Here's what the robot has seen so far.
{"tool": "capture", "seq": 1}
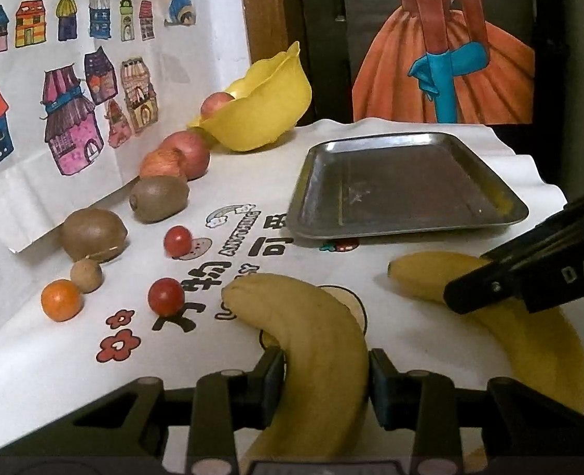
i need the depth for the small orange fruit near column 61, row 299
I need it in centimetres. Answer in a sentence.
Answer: Measured from the camera, the small orange fruit near column 61, row 299 is 24.1 centimeters away.
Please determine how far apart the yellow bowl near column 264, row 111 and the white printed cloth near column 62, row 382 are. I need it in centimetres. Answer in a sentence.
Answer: Measured point to point, the yellow bowl near column 264, row 111 and the white printed cloth near column 62, row 382 are 44.4 centimeters apart.
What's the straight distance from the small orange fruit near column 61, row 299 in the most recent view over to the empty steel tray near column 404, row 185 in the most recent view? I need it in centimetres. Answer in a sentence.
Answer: The distance of the small orange fruit near column 61, row 299 in the most recent view from the empty steel tray near column 404, row 185 in the most recent view is about 34.0 centimeters.
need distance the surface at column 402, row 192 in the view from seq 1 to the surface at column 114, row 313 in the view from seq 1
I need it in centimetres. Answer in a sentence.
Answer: The 3D distance between the surface at column 402, row 192 in the view from seq 1 and the surface at column 114, row 313 in the view from seq 1 comes to 28.7 centimeters.
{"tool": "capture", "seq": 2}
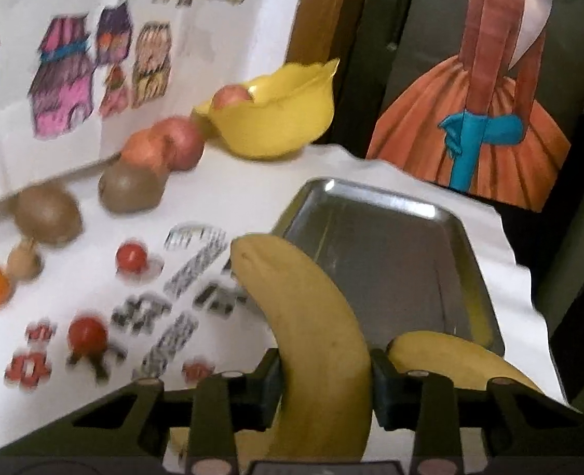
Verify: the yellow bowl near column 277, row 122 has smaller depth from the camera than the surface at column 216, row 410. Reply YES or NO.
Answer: NO
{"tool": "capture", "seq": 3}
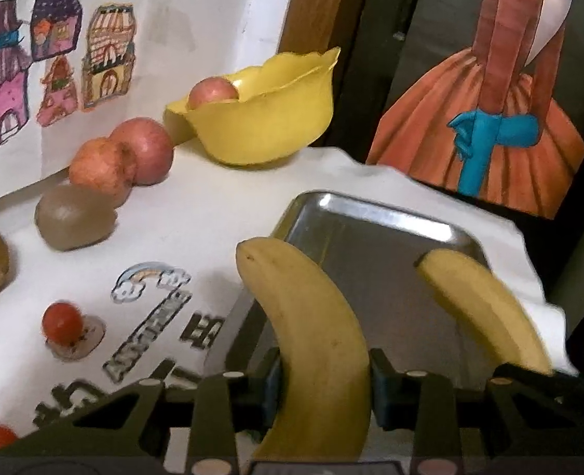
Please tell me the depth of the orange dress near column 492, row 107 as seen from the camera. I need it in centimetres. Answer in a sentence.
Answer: From where the picture was taken, the orange dress near column 492, row 107 is about 78.0 centimeters away.
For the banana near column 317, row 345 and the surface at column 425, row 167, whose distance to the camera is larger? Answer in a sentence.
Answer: Of the banana near column 317, row 345 and the surface at column 425, row 167, the one sitting further away is the surface at column 425, row 167.
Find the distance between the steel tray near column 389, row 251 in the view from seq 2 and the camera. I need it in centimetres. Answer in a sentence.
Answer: The steel tray near column 389, row 251 in the view from seq 2 appears at a camera distance of 38.5 centimeters.
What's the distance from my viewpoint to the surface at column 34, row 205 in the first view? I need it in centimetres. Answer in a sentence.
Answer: The distance from the camera to the surface at column 34, row 205 in the first view is 28.8 centimeters.
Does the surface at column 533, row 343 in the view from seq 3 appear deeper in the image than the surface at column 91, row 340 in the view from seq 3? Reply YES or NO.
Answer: NO
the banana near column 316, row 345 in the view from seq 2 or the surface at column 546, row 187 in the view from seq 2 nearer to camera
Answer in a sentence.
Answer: Out of the banana near column 316, row 345 in the view from seq 2 and the surface at column 546, row 187 in the view from seq 2, closest to the camera is the banana near column 316, row 345 in the view from seq 2.
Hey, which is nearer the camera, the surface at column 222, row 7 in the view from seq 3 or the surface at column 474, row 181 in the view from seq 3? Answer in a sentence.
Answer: Checking the surface at column 222, row 7 in the view from seq 3 against the surface at column 474, row 181 in the view from seq 3, the one with less depth is the surface at column 222, row 7 in the view from seq 3.
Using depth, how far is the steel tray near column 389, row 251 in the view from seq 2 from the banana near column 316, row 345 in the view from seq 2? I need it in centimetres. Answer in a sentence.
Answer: The Euclidean distance from the steel tray near column 389, row 251 in the view from seq 2 to the banana near column 316, row 345 in the view from seq 2 measures 26.6 centimeters.
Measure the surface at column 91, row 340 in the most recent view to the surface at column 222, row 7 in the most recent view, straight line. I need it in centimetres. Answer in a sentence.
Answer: The distance of the surface at column 91, row 340 in the most recent view from the surface at column 222, row 7 in the most recent view is about 48.1 centimeters.
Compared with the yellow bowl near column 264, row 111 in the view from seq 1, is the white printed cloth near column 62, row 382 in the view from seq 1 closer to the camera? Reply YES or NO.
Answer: YES
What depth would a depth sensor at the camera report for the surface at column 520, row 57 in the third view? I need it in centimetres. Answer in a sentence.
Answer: Relative to the camera, the surface at column 520, row 57 in the third view sits at a depth of 71.1 centimeters.
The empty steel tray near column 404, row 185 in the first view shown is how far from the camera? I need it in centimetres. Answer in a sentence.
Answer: The empty steel tray near column 404, row 185 in the first view shown has a depth from the camera of 39.3 centimeters.
